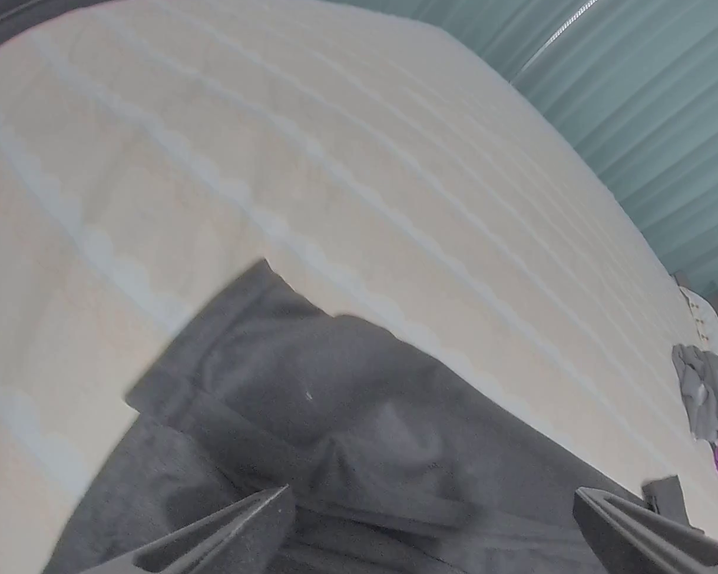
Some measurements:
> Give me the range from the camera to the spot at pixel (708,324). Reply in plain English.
Maybe 72.5 centimetres.
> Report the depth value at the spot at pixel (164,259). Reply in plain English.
Roughly 14.6 centimetres from the viewpoint.
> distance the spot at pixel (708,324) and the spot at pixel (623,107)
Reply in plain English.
The distance is about 104.0 centimetres.
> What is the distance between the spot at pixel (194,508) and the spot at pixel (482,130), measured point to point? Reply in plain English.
Best guess: 53.2 centimetres.
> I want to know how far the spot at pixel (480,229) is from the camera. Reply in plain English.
Approximately 27.5 centimetres.
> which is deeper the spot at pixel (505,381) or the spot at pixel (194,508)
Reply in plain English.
My answer is the spot at pixel (505,381).
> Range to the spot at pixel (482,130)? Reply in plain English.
About 43.4 centimetres from the camera.
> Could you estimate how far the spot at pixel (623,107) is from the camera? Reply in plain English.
Maybe 97.2 centimetres.
